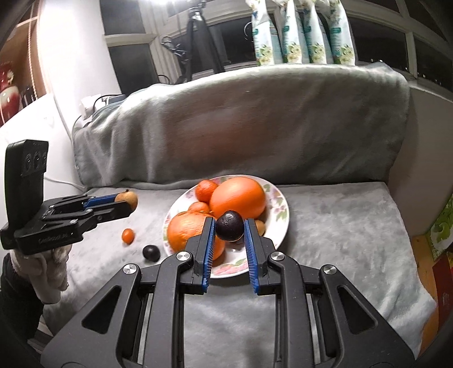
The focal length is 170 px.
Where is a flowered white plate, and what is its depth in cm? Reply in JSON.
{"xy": [232, 263], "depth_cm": 18.3}
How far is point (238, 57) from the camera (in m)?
0.862
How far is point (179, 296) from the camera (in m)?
0.060
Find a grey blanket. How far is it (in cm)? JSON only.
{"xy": [282, 124], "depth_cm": 23.2}
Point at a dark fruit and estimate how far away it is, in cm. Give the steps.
Pixel: (230, 224)
Endpoints: (229, 210), (229, 241)
Size in the image = 241 − 210 = 31 px
Real size ≈ 2.4 cm
Depth = focal length × real size ÷ size in the image = 170 × 2.4 ÷ 31 = 13.2 cm
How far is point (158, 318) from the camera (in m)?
0.041
